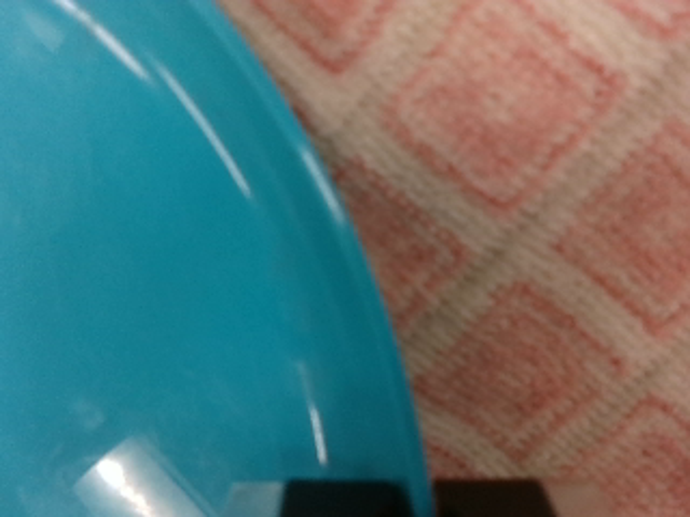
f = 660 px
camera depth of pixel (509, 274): 7.3 cm
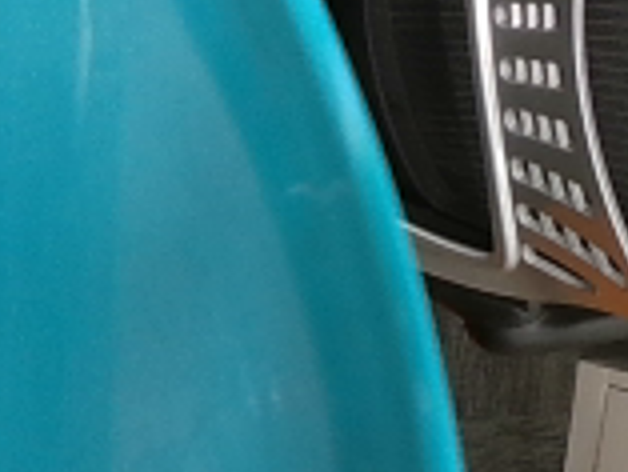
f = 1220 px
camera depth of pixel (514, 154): 84.8 cm
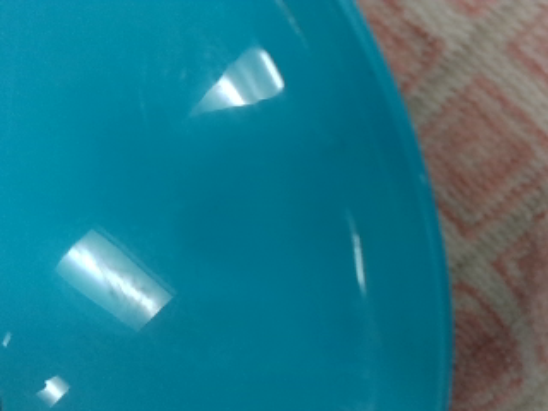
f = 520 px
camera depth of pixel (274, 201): 7.7 cm
